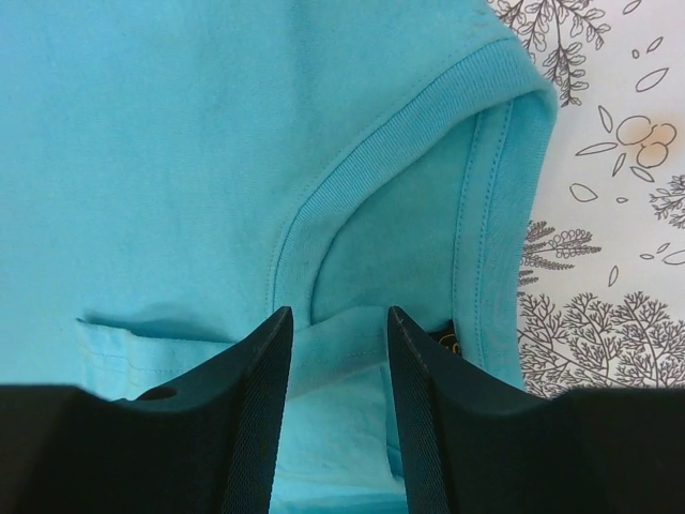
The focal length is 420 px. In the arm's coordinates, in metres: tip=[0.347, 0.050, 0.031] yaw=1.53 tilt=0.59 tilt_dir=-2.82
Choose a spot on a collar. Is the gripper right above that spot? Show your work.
Collar: pixel (359, 177)
Going straight down, the gripper lands at: (350, 296)
Gap right in the picture ≈ 0.004 m
Gap up in the picture ≈ 0.047 m
Picture right, in the arm's axes = (cos(yaw), sin(yaw)) = (cos(1.53), sin(1.53)) = (0.041, 0.999)
Picture up, in the arm's axes = (-sin(yaw), cos(yaw)) = (-0.999, 0.041)
Move = gap right × picture right + gap up × picture up = 0.004 × (0.041, 0.999) + 0.047 × (-0.999, 0.041) = (-0.047, 0.006) m
Goal = tip + move = (0.347, 0.050) + (-0.047, 0.006) = (0.300, 0.056) m
Length of the move = √((-0.047)² + 0.006²) = 0.047 m
Lined up (within 0.02 m)? 0.047 ≥ 0.02, so no
